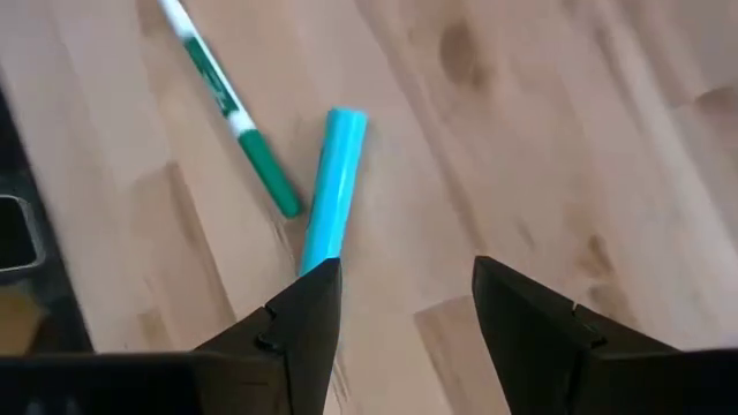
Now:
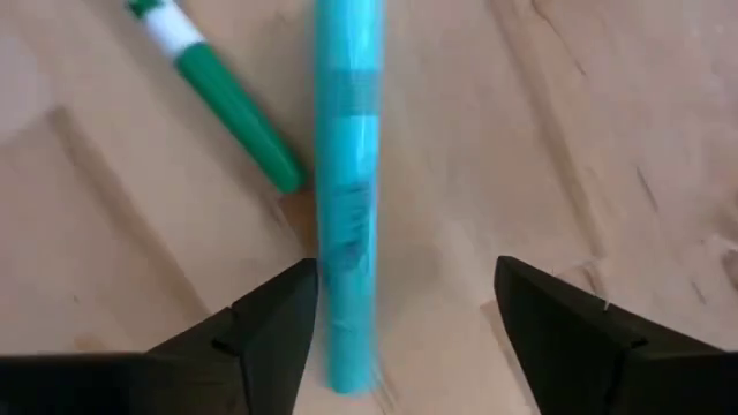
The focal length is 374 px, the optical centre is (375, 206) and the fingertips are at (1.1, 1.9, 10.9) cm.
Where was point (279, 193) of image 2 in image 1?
[285, 220]
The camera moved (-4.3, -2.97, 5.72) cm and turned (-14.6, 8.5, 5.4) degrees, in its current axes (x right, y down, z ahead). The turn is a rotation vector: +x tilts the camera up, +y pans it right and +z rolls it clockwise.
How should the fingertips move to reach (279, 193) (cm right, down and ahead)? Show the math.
In image 1: (285, 220)
Lens distortion: small
Corrected for the turn = (285, 220) rotated by (14.6, -8.5, -5.4) degrees = (218, 134)
Shift in x = 218 - 279 = -61 px
Pixels from centre = 218 - 375 = -157 px
Depth = (focal length * move right - pixels from centre * move ahead) / shift = (374 * (-4.3) - (-157) * 5.72) / (-61) = (-1608.2 - (-898.04)) / (-61) = -710.16 / (-61) = 11.6 cm
Right of the camera = (x - centre x) * depth / focal length = (279 - 375) * 11.6 / 374 = -3.0 cm
Down from the camera = (y - centre y) * depth / focal length = (193 - 206) * 11.6 / 374 = -0.4 cm
From the fingertips = (right, down, depth) - fingertips = (-3.0, -0.4, 11.6) - (1.1, 1.9, 10.9) = (-4.1, -2.3, 0.7) cm
Between the fingers? no
